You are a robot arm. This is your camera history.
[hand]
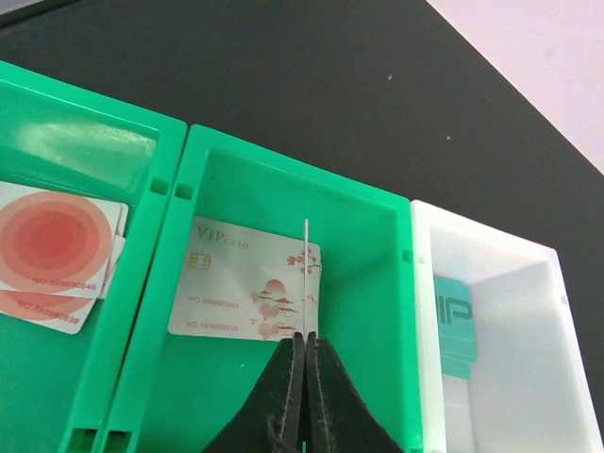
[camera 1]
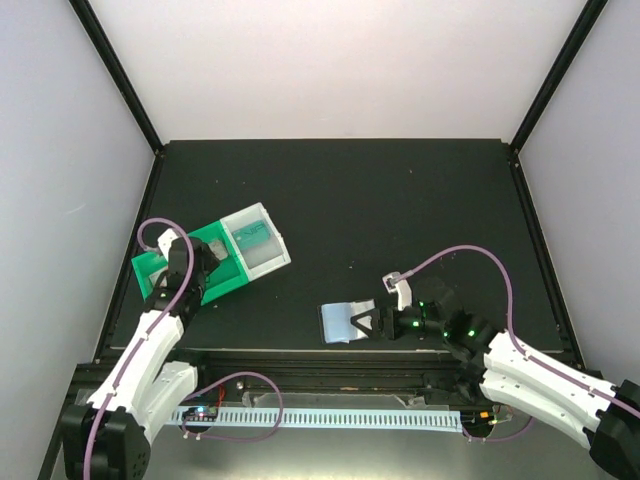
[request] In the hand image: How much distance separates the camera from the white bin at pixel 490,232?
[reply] 8.9 inches.
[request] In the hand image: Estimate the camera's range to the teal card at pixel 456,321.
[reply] 10.5 inches.
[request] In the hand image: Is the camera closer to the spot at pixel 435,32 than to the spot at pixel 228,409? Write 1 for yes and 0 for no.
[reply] 0
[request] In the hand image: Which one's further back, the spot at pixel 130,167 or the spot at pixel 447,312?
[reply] The spot at pixel 447,312.
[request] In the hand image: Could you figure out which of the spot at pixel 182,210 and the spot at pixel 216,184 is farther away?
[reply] The spot at pixel 216,184.
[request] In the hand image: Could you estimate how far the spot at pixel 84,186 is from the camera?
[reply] 7.9 inches.
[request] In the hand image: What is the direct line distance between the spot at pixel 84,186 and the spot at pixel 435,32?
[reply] 17.7 inches.
